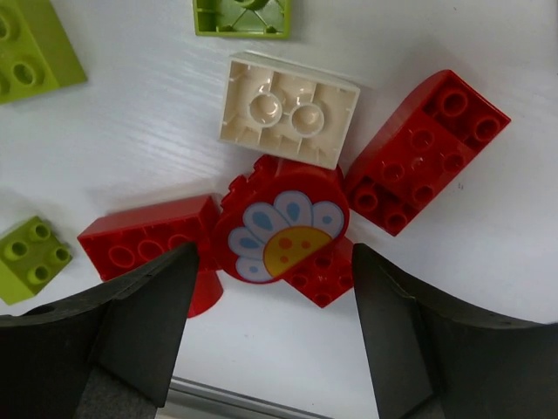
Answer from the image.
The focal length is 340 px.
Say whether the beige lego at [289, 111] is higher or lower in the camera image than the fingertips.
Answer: The beige lego at [289, 111] is higher in the camera image.
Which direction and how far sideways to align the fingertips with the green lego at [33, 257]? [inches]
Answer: Should be 4.8 inches to the left.
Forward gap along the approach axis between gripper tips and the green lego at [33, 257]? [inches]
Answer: Around 0.3 inches to go.
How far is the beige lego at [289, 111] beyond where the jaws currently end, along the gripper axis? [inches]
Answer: 1.1 inches forward.
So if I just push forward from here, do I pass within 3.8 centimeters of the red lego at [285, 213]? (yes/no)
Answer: Yes.
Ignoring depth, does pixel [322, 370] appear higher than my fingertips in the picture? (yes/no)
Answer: No.
